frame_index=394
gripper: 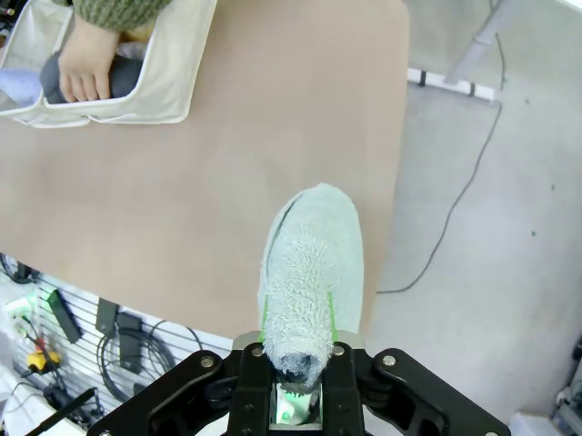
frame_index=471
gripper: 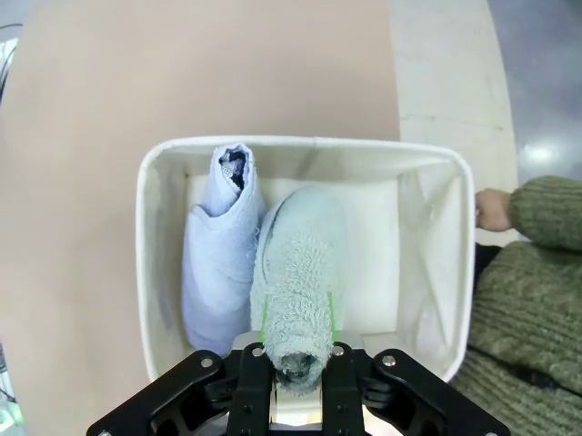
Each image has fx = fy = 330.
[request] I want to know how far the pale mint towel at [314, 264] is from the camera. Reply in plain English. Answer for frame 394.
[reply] I'd estimate 5.5 inches.
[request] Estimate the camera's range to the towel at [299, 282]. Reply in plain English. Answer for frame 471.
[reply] 5.1 inches, roughly.
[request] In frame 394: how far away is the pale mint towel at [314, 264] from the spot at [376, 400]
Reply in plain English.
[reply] Around 2.5 inches, point to point.
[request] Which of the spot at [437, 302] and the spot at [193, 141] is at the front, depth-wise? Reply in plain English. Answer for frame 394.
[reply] Closer: the spot at [193, 141]
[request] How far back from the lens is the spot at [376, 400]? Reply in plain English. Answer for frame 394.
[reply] 3.8 inches or so.
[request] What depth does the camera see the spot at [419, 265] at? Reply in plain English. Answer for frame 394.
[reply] Estimated at 51.5 inches.
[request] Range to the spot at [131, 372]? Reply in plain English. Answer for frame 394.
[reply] Depth: 27.7 inches.
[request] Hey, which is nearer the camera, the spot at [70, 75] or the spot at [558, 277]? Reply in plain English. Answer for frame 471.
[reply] Closer: the spot at [558, 277]
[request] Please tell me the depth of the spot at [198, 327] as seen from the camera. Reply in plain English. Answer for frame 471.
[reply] About 12.2 inches.
